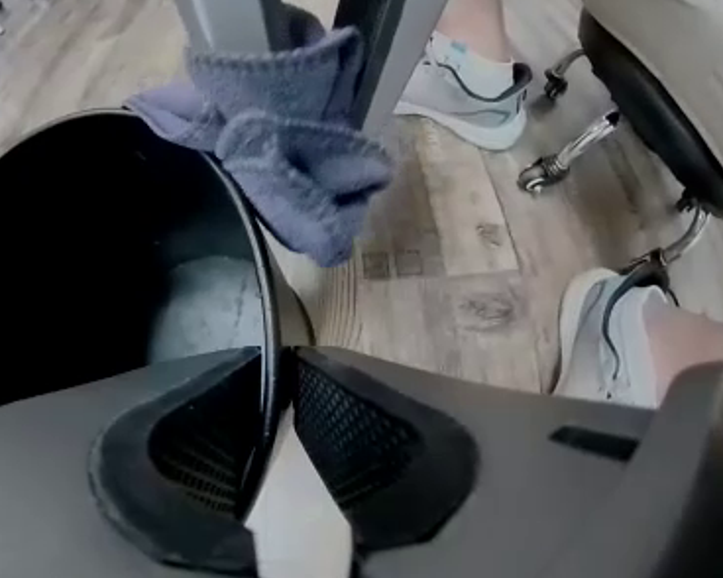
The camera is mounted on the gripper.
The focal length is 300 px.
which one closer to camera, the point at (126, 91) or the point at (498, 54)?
the point at (498, 54)
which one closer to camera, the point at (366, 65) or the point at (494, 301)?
the point at (366, 65)
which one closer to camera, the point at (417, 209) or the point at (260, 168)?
the point at (260, 168)
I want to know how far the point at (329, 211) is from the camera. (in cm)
8.0 cm
